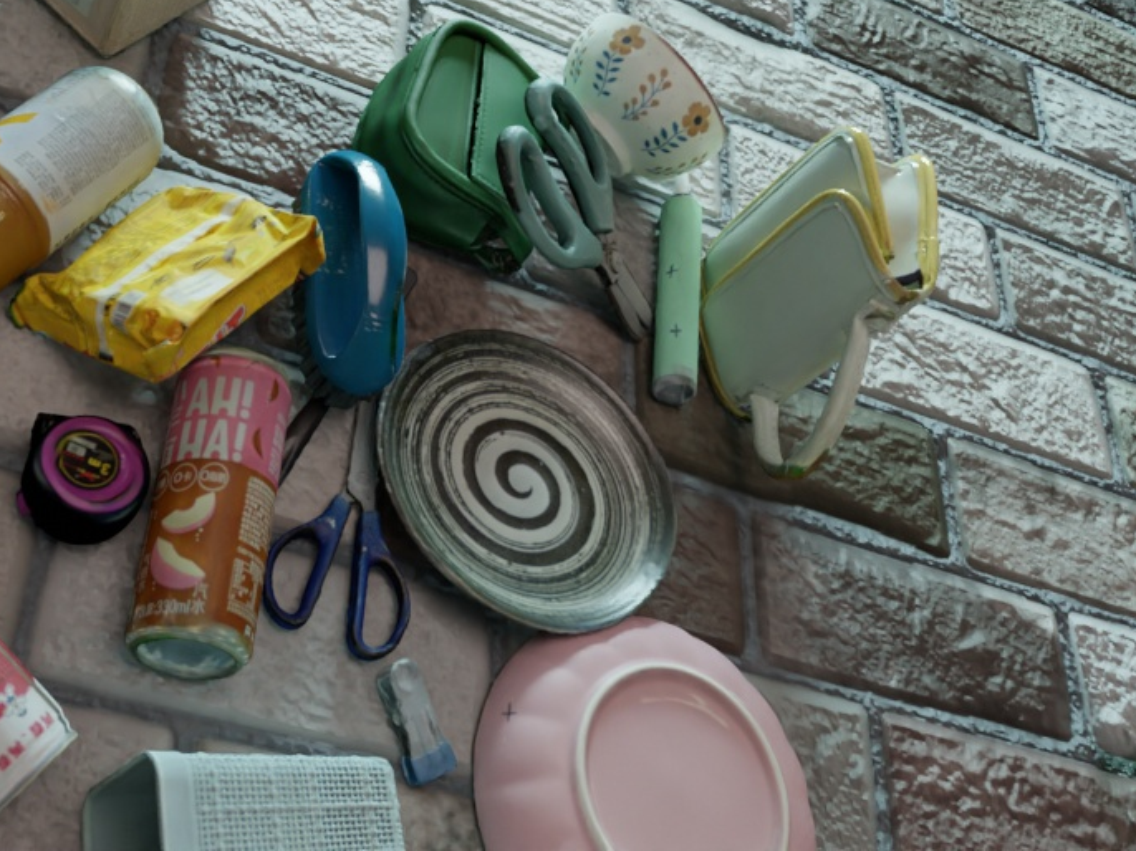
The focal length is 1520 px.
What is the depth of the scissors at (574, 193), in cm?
87.8
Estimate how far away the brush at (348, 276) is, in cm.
78.8
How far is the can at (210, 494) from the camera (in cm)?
70.7
